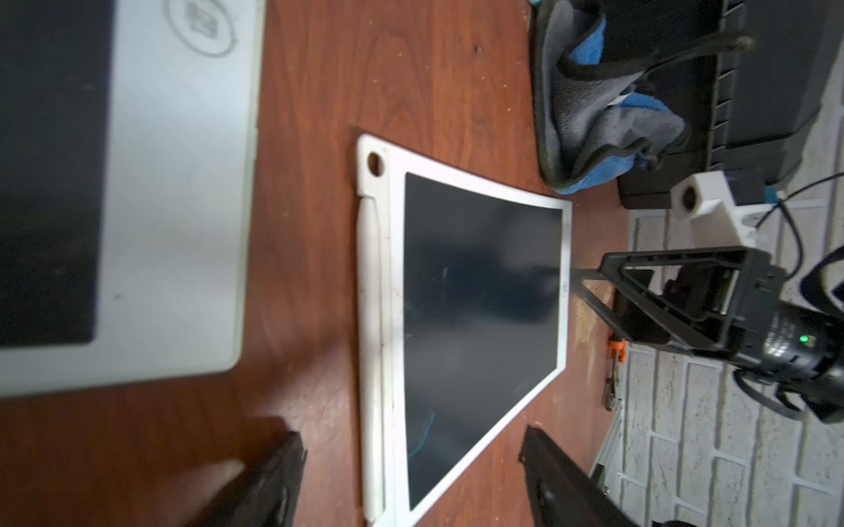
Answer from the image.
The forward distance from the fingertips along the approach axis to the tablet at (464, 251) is 83 millimetres.
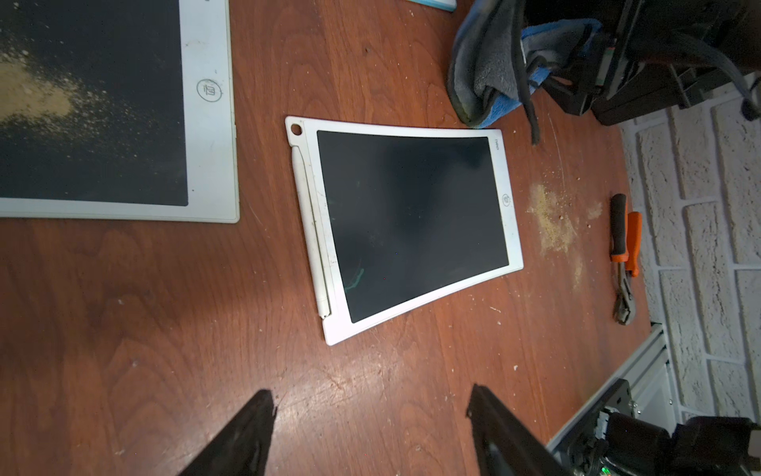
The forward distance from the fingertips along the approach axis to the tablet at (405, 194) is 172 millimetres.
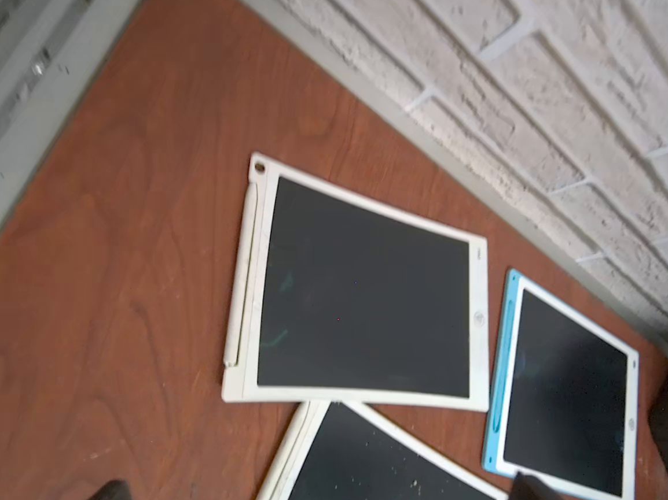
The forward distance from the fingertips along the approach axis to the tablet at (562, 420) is 249 millimetres.
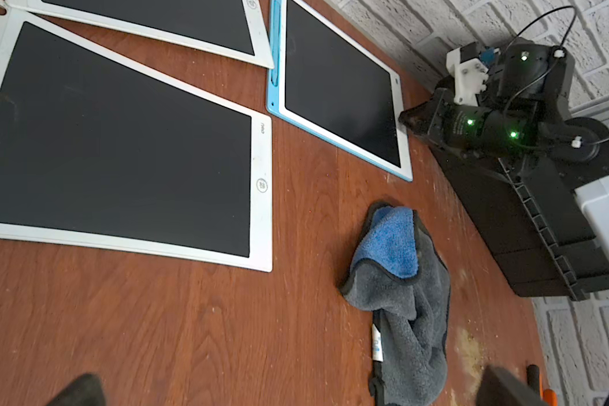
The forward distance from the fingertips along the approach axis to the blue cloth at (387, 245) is 298 millimetres.
